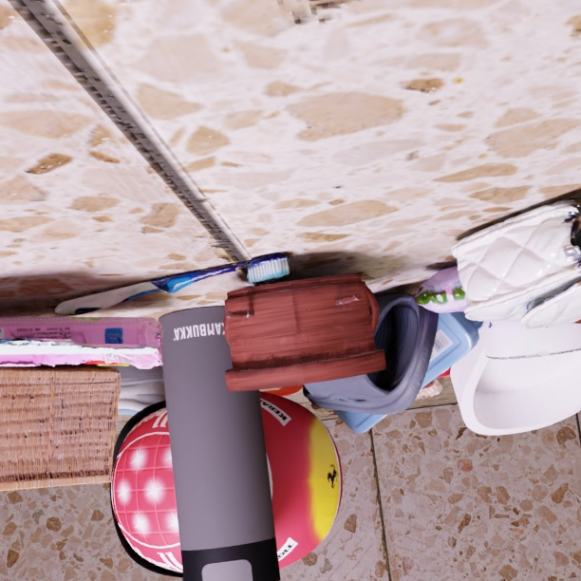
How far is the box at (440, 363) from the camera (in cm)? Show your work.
Edge pixels: (351, 429), (469, 320)
True size: about 16.2 cm
Size in the image = sqrt((469 - 351)^2 + (429 - 320)^2) = 161 px
Focal length: about 870 px
Depth = focal length * true size / size in the image = 870 * 16.2 / 161 = 87.5 cm
